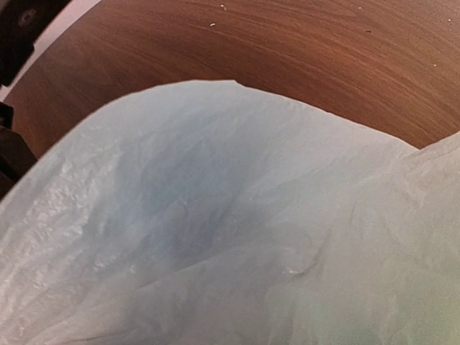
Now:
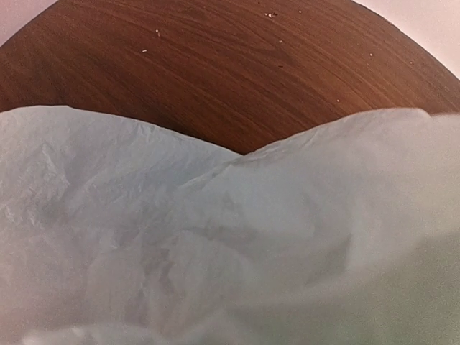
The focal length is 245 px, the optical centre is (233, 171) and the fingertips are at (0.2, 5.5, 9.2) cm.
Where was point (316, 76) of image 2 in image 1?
[407, 40]
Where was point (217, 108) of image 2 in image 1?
[312, 74]
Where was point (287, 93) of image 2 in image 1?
[384, 58]
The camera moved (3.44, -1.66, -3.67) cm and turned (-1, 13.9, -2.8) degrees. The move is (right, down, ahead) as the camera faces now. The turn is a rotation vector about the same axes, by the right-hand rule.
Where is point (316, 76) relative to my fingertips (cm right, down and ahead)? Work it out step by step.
Match in image 1: (407, 40)
Lens distortion: too large to triangulate
Depth by eye ≈ 22.7 cm
Right of the camera ≈ 8.5 cm
Down from the camera ≈ -9.7 cm
From the fingertips = (right, down, depth) - fingertips = (8.5, -9.7, 22.7) - (0.2, 5.5, 9.2) = (8.3, -15.2, 13.5) cm
Between the fingers? no
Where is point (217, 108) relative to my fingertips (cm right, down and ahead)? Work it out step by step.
Match in image 1: (312, 74)
Lens distortion: too large to triangulate
Depth by eye ≈ 20.5 cm
Right of the camera = (x - centre x) · depth / focal length = (217 - 233) · 20.5 / 245 = -1.3 cm
Down from the camera = (y - centre y) · depth / focal length = (108 - 171) · 20.5 / 245 = -5.3 cm
From the fingertips = (right, down, depth) - fingertips = (-1.3, -5.3, 20.5) - (0.2, 5.5, 9.2) = (-1.5, -10.8, 11.3) cm
Between the fingers? no
